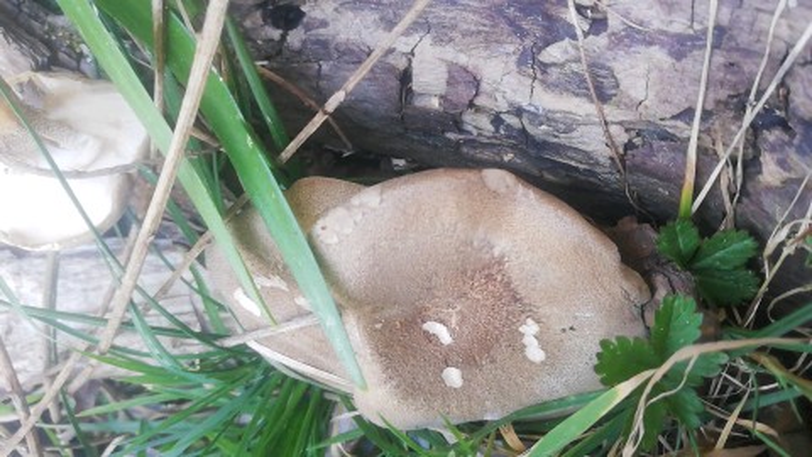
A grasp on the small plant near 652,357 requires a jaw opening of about 1.1 inches.
